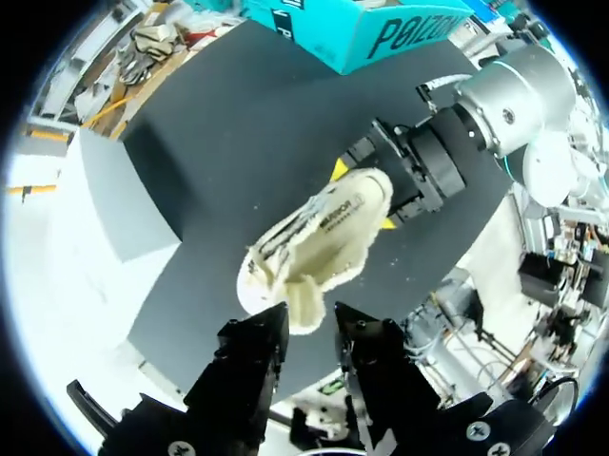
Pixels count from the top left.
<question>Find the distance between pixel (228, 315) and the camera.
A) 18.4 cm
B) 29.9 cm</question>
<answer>B) 29.9 cm</answer>
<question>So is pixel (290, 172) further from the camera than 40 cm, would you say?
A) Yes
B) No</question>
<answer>B) No</answer>
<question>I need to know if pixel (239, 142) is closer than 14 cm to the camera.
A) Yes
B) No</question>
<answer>B) No</answer>
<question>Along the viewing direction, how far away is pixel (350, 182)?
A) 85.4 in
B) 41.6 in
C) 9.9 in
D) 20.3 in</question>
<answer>C) 9.9 in</answer>
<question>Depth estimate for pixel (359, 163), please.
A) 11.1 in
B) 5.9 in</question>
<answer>A) 11.1 in</answer>
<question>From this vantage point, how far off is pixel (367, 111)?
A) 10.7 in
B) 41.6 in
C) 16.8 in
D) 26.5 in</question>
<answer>A) 10.7 in</answer>
